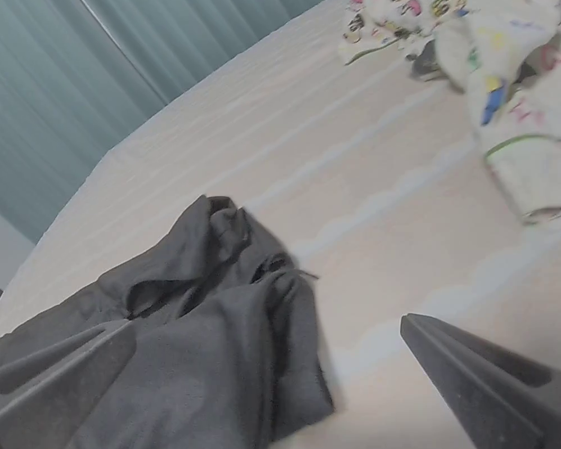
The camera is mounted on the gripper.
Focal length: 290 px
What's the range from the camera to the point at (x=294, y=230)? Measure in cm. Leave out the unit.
20.2

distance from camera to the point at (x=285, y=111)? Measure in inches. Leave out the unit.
13.7

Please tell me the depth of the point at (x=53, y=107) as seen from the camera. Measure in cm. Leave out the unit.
129.3

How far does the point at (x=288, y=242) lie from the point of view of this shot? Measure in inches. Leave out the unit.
7.8

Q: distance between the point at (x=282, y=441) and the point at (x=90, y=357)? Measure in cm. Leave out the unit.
9.2

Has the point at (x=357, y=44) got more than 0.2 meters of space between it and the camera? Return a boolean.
True

